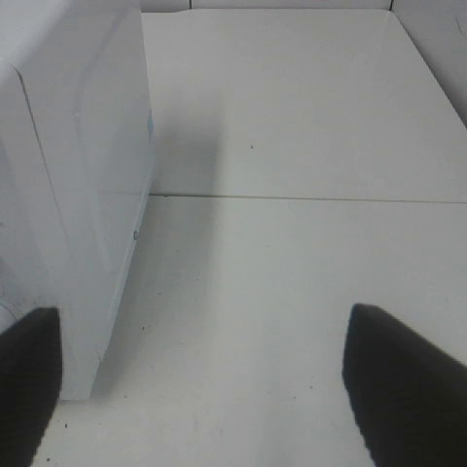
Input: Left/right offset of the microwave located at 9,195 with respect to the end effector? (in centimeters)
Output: Left: 8.6 centimeters.
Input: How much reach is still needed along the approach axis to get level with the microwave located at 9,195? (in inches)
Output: 4.4 inches.
